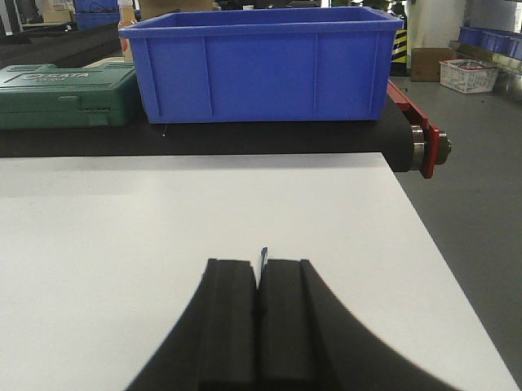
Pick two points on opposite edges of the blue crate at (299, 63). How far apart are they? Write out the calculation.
Physical size ~ 44.3 cm
Edges: (136, 67), (390, 62)
Size in pixels = sqrt((390 - 136)**2 + (67 - 62)**2) = 254 px
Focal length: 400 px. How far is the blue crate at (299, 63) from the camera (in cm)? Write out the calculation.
Distance = focal length * physical size / size in pixels = 400 * 44.3 / 254 = 69.8 cm
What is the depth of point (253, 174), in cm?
65.9
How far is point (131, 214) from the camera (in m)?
0.557
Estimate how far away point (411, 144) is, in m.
0.726
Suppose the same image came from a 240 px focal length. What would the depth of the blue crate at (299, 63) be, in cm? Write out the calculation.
Distance = focal length * physical size / size in pixels = 240 * 44.3 / 254 = 41.9 cm
